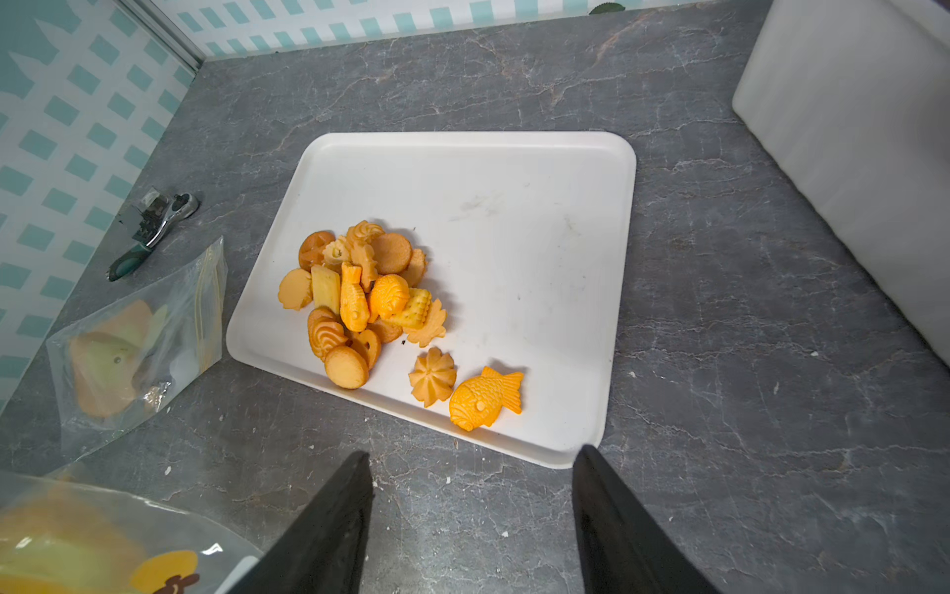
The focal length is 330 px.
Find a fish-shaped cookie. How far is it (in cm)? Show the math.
Location: (486, 392)
Edge pixels: (451, 397), (520, 401)
Span in pixels = √((520 - 451)² + (401 - 397)²) = 69 px
Physical span ≈ 5.4 cm
Distance from the camera = focal length × physical span / span in pixels = 330 × 5.4 / 69 = 25.8 cm
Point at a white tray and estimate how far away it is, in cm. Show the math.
Location: (512, 205)
Edge pixels: (403, 418), (496, 132)
Span in pixels = √((496 - 403)² + (418 - 132)²) = 301 px
Physical span ≈ 27.9 cm
Distance from the camera = focal length × physical span / span in pixels = 330 × 27.9 / 301 = 30.6 cm
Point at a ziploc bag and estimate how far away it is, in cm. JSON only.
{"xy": [126, 357], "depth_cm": 38.4}
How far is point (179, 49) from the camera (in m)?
0.63
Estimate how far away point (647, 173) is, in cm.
29.9
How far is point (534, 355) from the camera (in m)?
0.27
